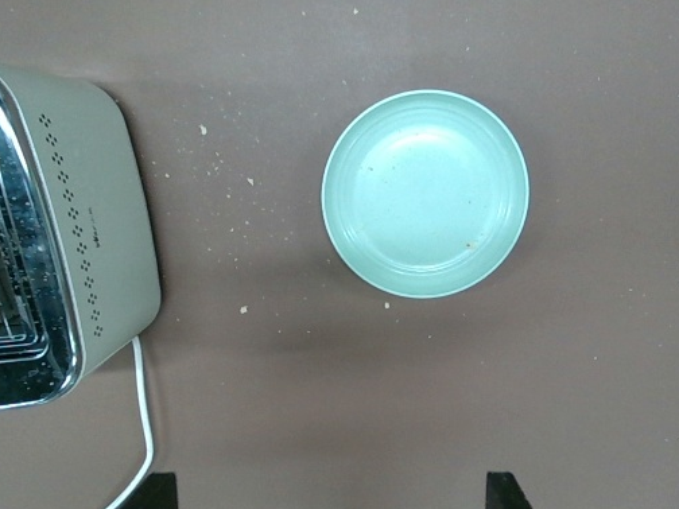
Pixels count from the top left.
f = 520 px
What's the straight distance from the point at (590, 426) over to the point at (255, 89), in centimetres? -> 51.0 cm
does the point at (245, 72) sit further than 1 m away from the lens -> No
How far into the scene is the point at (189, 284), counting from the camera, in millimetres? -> 554 mm
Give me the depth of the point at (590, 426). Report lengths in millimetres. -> 567 mm
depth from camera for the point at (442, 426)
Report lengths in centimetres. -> 57.5 cm
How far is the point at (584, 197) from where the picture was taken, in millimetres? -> 516 mm
